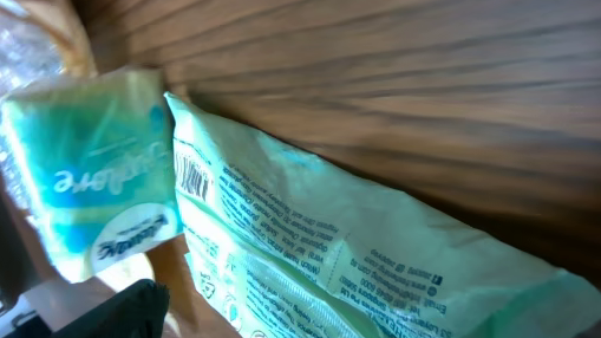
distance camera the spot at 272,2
about 100 millimetres
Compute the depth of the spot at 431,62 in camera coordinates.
about 78 millimetres
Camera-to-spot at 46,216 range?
about 132 millimetres
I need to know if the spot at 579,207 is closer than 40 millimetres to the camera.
nope
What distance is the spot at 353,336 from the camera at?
about 96 millimetres
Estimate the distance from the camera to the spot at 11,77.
about 186 millimetres
